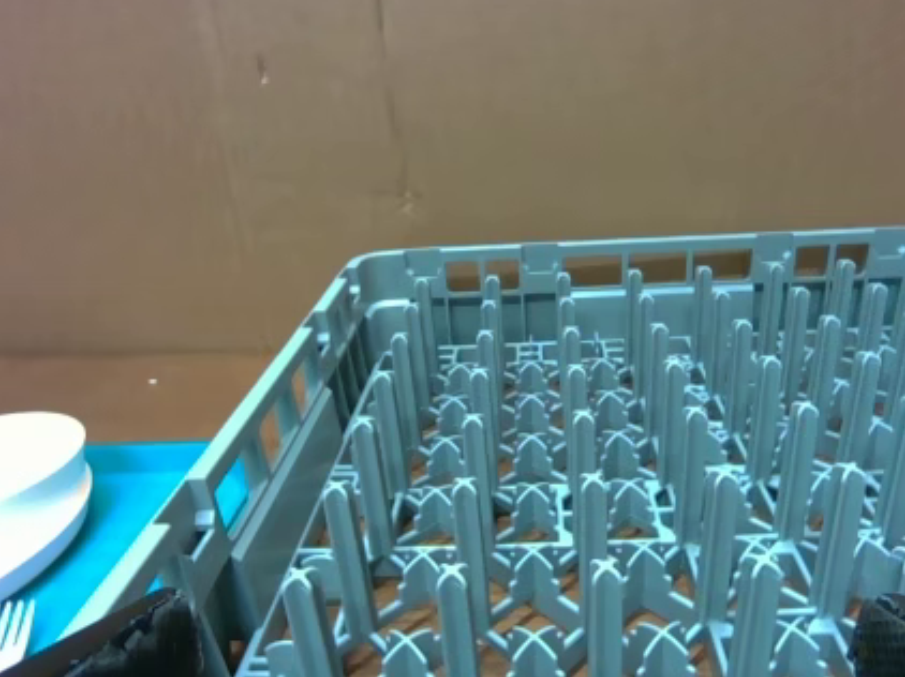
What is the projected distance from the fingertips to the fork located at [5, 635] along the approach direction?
0.17 m
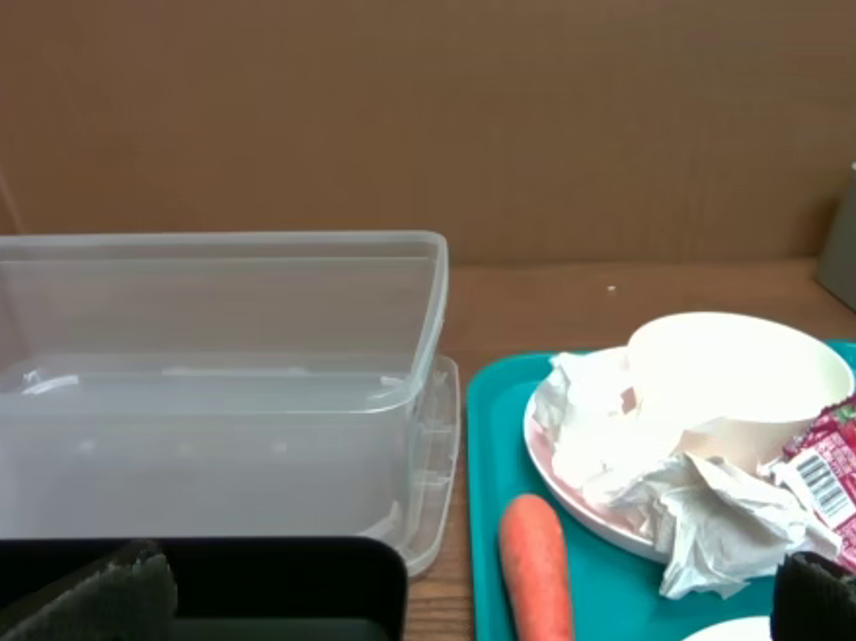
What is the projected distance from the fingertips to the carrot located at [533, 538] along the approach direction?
0.15 m
